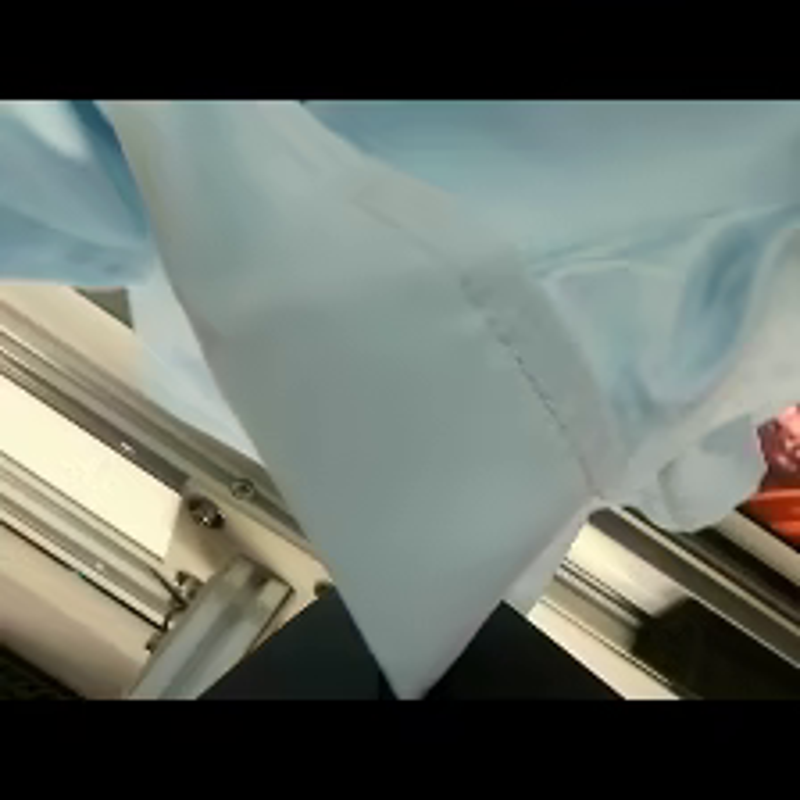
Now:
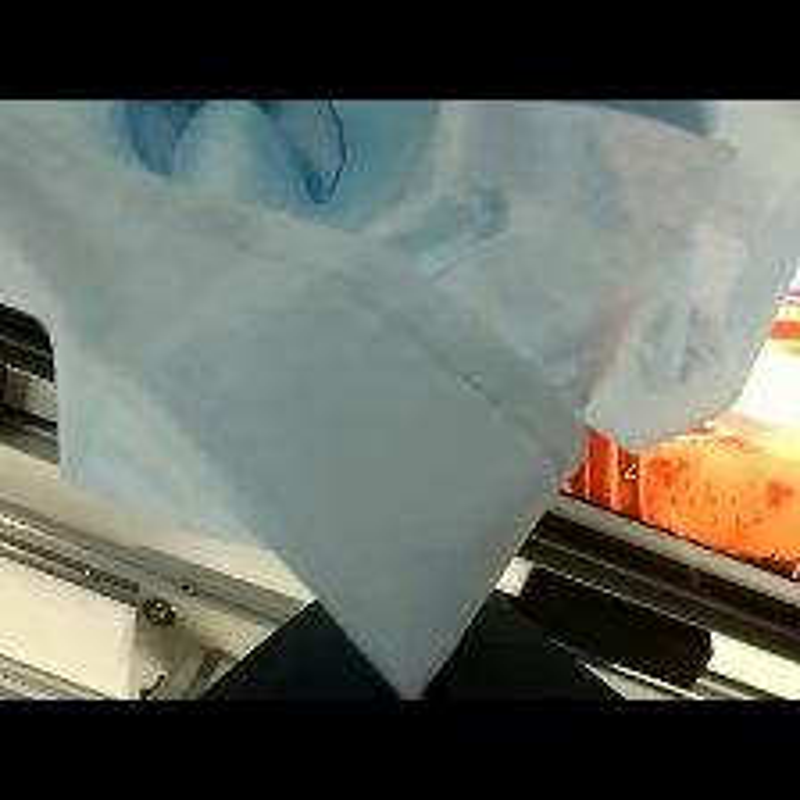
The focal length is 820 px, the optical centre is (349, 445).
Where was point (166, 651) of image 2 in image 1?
[209, 549]
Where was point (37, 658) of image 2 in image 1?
[72, 502]
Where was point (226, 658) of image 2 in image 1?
[277, 579]
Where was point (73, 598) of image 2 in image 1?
[111, 462]
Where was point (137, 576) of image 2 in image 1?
[187, 467]
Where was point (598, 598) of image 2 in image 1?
[766, 659]
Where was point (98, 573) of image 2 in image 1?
[141, 448]
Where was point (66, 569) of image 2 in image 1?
[104, 433]
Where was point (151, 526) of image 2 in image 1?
[209, 418]
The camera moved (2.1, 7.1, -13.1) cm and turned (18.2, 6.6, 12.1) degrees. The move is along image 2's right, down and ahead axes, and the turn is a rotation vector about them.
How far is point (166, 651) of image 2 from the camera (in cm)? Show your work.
Match in image 1: (209, 549)
Lens distortion: small
Without the rotation = (209, 549) rotated by (-18.2, -6.6, -12.1) degrees = (147, 883)
Parallax in y = 883 - 651 = 232 px
Pixels from centre = 883 - 445 = 438 px
Depth = (focal length · move down - pixels from centre · move ahead) / parallax = (820 · 7.1 - 438 · (-13.1)) / 232 = (5822 - (-5737.8)) / 232 = 11559.8 / 232 = 49.8 cm
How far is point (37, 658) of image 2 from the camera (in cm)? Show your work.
Match in image 1: (72, 502)
Lens distortion: small
Without the rotation = (72, 502) rotated by (-18.2, -6.6, -12.1) degrees = (-19, 866)
Parallax in y = 866 - 658 = 208 px
Pixels from centre = 866 - 445 = 421 px
Depth = (focal length · move down - pixels from centre · move ahead) / parallax = (820 · 7.1 - 421 · (-13.1)) / 208 = (5822 - (-5515.1)) / 208 = 11337.1 / 208 = 54.5 cm
